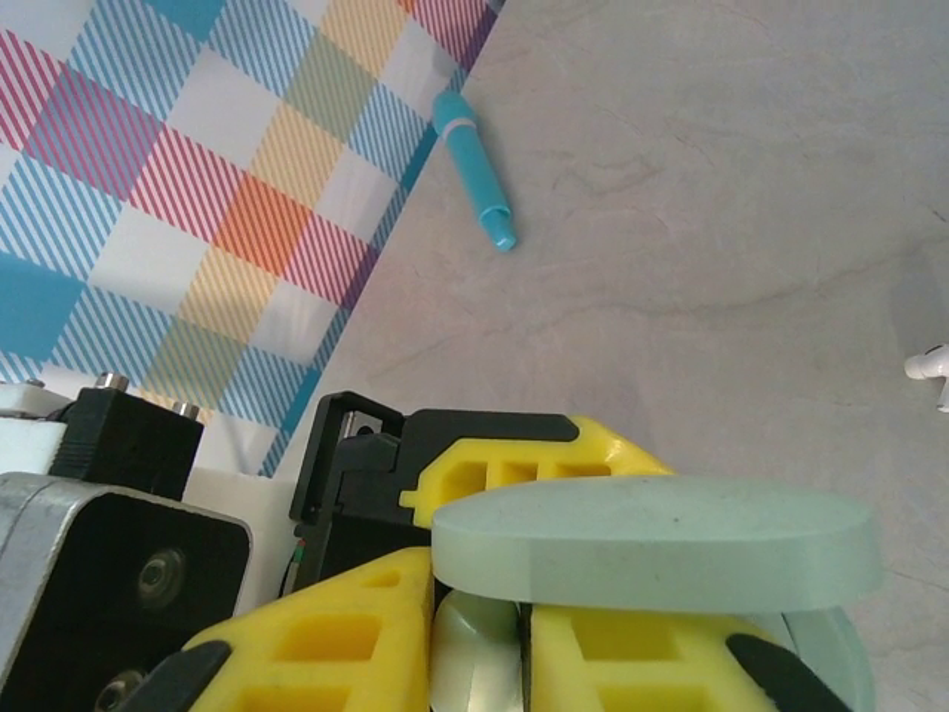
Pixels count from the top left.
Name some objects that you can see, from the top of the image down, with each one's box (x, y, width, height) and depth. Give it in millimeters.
1. checkered cloth: [0, 0, 497, 475]; 608 mm
2. blue marker: [433, 90, 83, 161]; 614 mm
3. white plastic object: [905, 344, 44, 68]; 286 mm
4. white plastic object: [182, 467, 115, 147]; 138 mm
5. white plastic object: [433, 476, 449, 138]; 62 mm
6. white plastic object: [430, 590, 93, 122]; 79 mm

